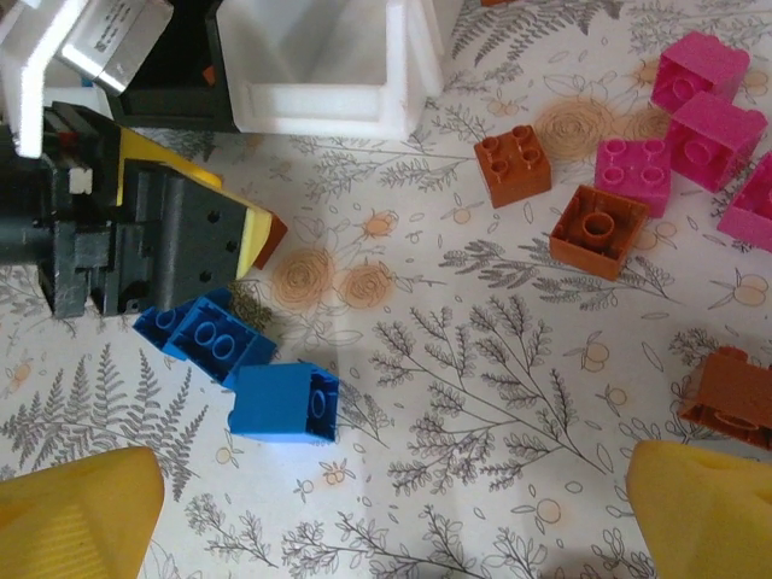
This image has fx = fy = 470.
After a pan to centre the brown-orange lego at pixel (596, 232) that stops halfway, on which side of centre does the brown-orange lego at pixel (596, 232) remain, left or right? right
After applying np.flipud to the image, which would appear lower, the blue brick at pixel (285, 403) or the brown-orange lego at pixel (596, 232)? the brown-orange lego
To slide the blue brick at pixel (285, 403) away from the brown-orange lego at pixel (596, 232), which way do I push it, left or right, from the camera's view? left
